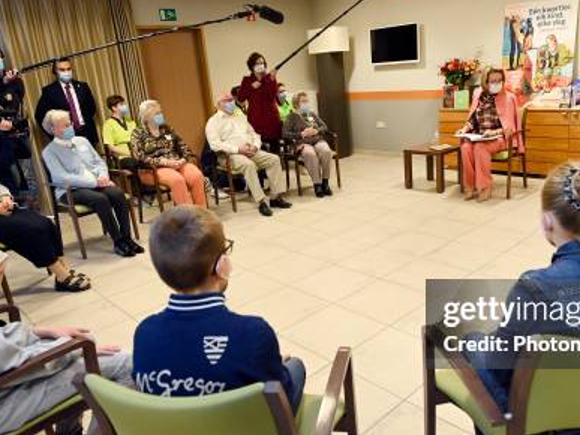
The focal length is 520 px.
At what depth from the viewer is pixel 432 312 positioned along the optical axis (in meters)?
2.67

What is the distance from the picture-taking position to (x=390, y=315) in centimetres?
274

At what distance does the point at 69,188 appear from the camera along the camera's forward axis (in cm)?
415

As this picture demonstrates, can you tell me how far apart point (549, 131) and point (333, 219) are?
256 cm

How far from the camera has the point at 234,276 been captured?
3549mm

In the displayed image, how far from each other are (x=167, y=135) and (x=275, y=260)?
1956 millimetres

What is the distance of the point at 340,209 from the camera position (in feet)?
16.2

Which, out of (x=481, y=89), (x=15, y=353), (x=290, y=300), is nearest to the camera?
(x=15, y=353)

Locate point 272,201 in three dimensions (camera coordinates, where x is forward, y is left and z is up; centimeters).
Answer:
(528, 17, 16)

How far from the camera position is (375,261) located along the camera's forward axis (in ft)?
11.5

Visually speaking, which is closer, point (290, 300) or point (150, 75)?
point (290, 300)

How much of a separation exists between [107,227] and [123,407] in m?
3.44

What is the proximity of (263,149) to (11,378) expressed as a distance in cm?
457

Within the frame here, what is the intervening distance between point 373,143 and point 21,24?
4.58 m

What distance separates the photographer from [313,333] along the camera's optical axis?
8.71 feet

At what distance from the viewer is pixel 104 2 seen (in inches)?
236

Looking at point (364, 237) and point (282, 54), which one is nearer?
point (364, 237)

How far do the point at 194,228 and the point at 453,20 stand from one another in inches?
235

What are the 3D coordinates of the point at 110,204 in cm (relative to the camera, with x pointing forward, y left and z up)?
(419, 139, 10)

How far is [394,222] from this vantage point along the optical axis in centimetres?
432

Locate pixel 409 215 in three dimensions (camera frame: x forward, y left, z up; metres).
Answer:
(4.48, -1.07, 0.02)

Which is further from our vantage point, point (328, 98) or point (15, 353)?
point (328, 98)

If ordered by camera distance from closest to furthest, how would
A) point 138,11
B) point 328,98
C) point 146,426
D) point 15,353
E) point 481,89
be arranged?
point 146,426
point 15,353
point 481,89
point 138,11
point 328,98
